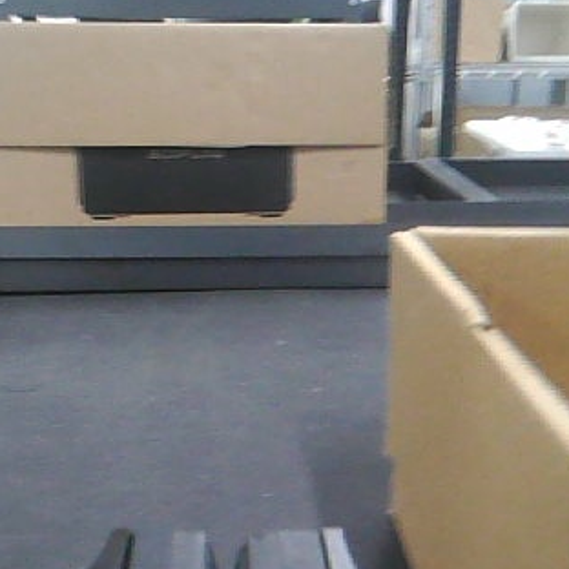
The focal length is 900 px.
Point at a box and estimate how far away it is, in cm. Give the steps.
Location: (170, 123)
Edge pixels: (175, 24), (175, 223)
Apparent size = 223 - 24 = 199 px
Actual size: about 21.3 cm
Depth = focal length * actual size / apparent size = 900 * 21.3 / 199 = 96.3 cm
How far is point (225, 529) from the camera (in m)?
0.581
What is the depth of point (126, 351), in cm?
87.4
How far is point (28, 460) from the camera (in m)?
0.670
